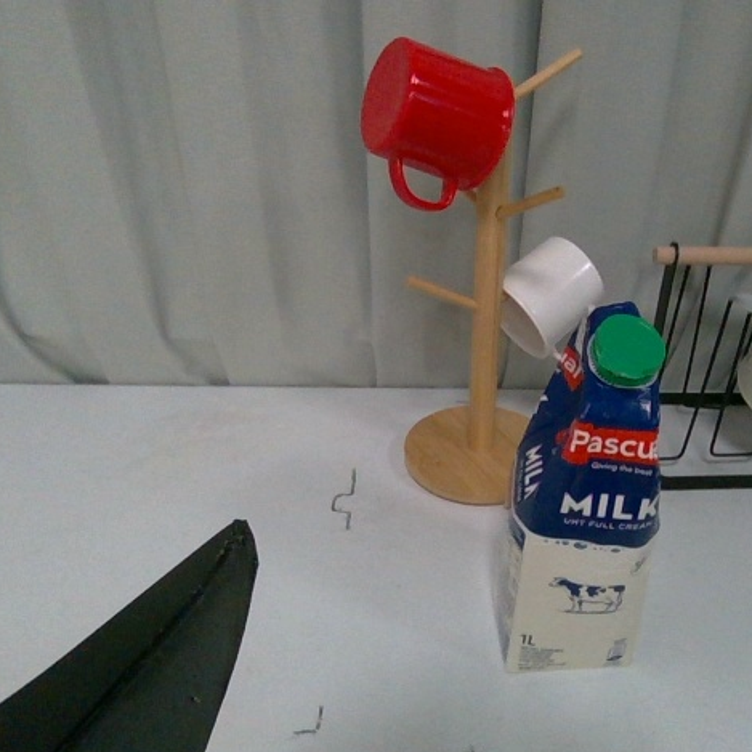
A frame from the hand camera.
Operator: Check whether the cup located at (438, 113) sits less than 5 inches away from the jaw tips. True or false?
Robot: false
